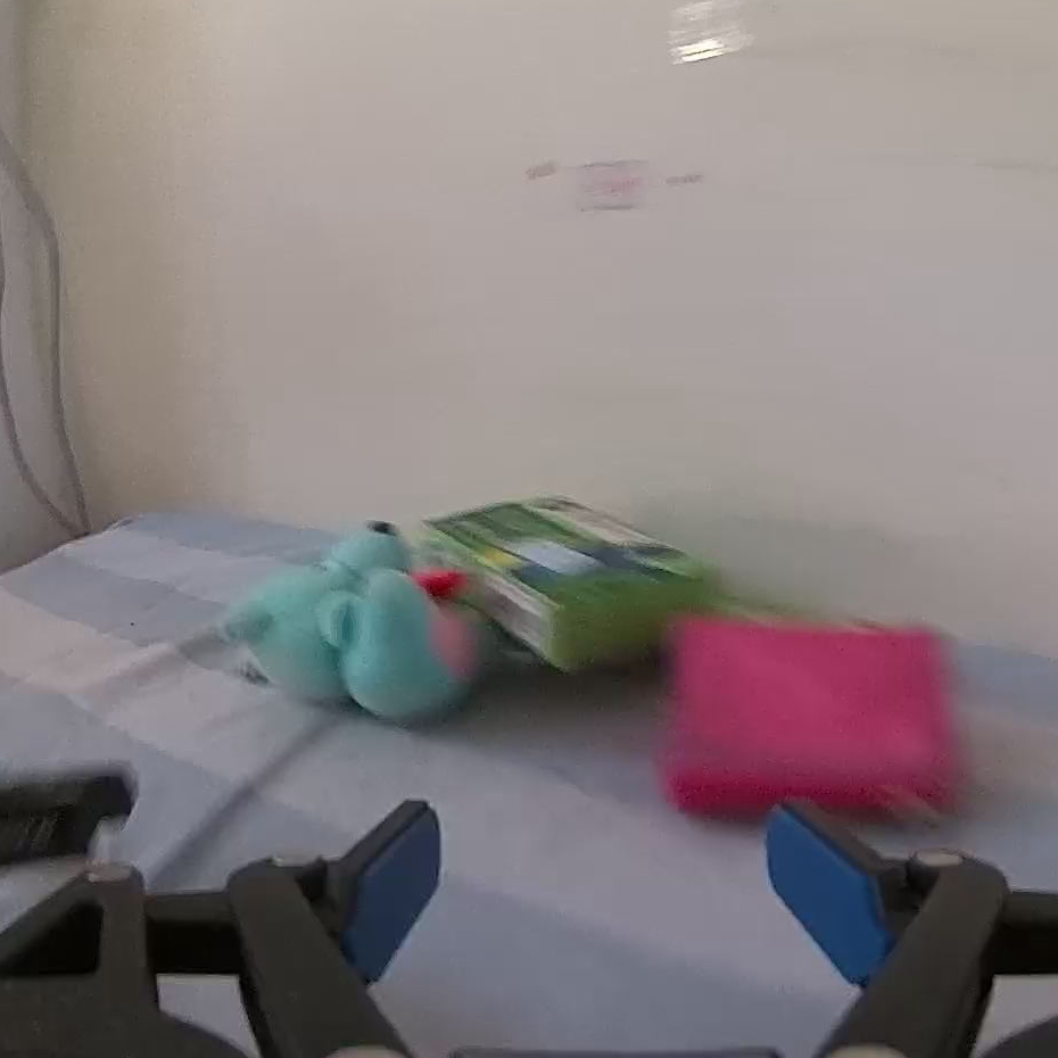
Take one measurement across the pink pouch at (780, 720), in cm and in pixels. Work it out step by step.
Real span ≈ 9.8 cm
Endpoints: (668, 720), (957, 720)
Apparent span = 957 - 668 = 289 px
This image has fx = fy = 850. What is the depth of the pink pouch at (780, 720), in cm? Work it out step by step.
Depth = focal length · real span / apparent span = 850 · 9.8 / 289 = 28.8 cm
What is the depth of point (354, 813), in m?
0.28
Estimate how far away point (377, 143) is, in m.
0.42
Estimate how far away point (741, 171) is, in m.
0.35
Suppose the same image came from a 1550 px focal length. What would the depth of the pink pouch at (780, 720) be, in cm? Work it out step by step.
Depth = focal length · real span / apparent span = 1550 · 9.8 / 289 = 52.6 cm
